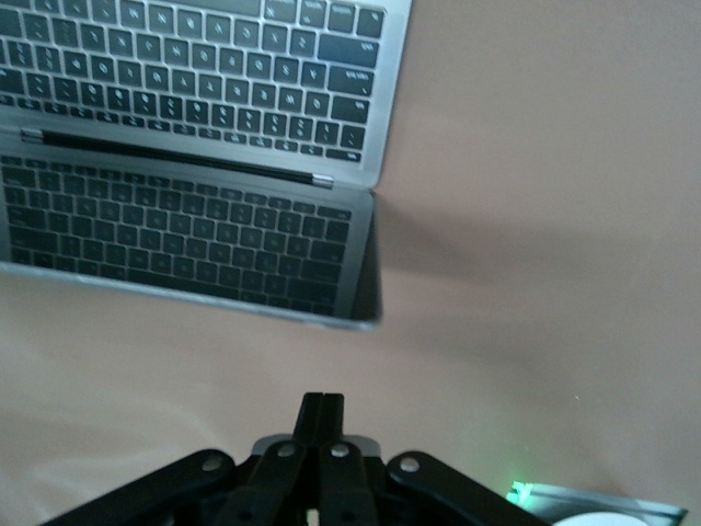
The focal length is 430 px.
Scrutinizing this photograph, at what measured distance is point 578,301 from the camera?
0.36 metres

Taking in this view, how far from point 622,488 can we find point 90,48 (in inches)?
24.94

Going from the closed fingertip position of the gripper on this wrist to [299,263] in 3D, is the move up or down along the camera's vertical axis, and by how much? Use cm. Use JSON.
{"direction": "up", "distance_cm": 6.0}

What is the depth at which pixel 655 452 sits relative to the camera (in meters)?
0.43

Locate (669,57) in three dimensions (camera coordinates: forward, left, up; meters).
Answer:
(0.287, -0.216, 0.142)

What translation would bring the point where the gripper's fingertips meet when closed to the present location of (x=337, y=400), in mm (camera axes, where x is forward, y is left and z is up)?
(-10, -5, 10)

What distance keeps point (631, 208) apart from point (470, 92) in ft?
0.52

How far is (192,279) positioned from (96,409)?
1.179ft

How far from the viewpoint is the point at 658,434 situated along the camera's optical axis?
42.1 centimetres

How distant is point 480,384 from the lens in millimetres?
403

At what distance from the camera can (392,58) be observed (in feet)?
0.94

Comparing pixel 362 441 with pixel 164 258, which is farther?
pixel 164 258

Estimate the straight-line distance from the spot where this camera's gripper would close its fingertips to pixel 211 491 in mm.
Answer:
65

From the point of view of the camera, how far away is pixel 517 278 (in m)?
0.36

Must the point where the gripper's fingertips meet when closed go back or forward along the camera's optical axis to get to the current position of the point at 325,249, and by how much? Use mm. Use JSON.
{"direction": "forward", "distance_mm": 48}

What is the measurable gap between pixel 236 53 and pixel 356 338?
0.811 feet

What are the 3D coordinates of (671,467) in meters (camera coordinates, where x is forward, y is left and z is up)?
(0.438, -0.332, -0.211)

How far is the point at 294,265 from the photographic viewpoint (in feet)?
0.63

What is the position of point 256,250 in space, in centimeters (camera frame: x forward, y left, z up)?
(20.2, 4.6, 0.7)

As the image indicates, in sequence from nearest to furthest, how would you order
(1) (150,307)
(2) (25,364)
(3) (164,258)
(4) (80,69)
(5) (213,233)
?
(3) (164,258)
(5) (213,233)
(4) (80,69)
(1) (150,307)
(2) (25,364)

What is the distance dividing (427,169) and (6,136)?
319mm

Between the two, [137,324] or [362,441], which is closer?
[362,441]

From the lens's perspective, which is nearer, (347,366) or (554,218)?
(554,218)

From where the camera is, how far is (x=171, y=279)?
17.1cm

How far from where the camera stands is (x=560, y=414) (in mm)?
415

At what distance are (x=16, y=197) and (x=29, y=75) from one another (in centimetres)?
12.7

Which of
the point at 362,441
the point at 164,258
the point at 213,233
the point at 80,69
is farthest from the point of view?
the point at 80,69
